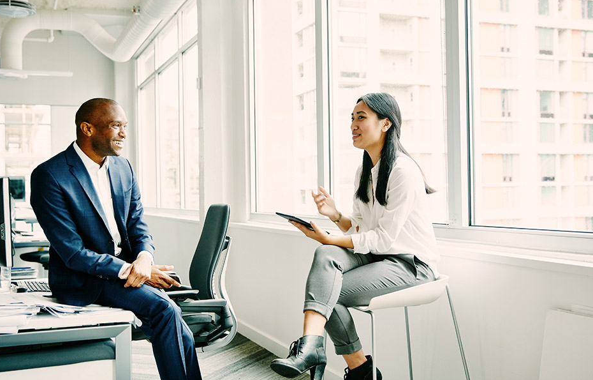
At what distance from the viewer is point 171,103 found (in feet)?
24.3

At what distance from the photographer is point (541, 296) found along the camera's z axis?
205 cm

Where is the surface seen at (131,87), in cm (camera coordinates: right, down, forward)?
(-268, -166, 922)

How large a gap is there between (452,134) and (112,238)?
158cm

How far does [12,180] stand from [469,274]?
7681mm

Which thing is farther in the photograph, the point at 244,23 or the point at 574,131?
the point at 244,23

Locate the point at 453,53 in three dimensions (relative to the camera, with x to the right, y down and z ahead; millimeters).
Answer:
(718, -623, 2600)

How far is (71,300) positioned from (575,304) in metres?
1.85

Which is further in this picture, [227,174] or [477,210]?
[227,174]

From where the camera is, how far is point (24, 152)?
8.89 meters

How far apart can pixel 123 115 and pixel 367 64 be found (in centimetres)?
151

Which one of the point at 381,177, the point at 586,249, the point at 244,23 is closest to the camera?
the point at 586,249

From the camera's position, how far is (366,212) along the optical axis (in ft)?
8.51

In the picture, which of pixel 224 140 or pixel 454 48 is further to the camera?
pixel 224 140

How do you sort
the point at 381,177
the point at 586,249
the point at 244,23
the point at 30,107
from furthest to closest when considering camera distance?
the point at 30,107 → the point at 244,23 → the point at 381,177 → the point at 586,249

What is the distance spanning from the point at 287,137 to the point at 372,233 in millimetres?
2145

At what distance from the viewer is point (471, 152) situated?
258cm

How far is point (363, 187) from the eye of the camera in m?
2.61

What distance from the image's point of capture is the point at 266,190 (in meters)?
4.66

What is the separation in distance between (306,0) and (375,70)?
103 centimetres

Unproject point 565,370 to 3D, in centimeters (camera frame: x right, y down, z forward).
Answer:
(88, 59, 186)

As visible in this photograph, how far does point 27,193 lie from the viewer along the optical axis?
29.8 feet

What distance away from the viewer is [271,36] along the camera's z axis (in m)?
4.54
